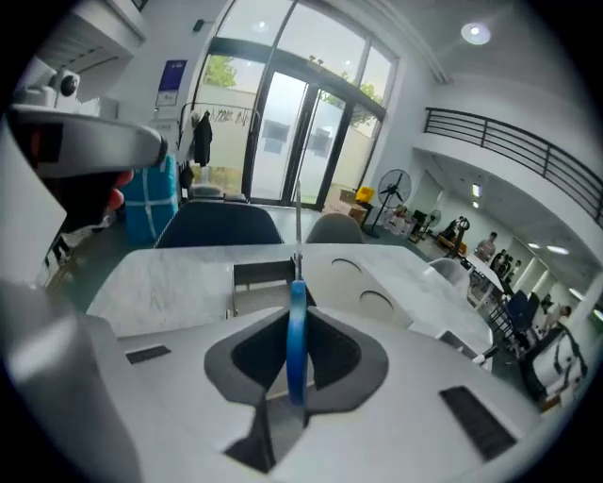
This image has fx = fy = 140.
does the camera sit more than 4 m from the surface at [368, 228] nope
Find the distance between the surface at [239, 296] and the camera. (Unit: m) roughly 0.245 m
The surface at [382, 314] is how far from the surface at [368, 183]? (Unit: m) roughly 3.173 m
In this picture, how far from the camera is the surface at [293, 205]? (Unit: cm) roughly 270.0 cm
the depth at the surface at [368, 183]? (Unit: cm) roughly 281.0 cm
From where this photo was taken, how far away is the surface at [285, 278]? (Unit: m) roughly 0.309 m
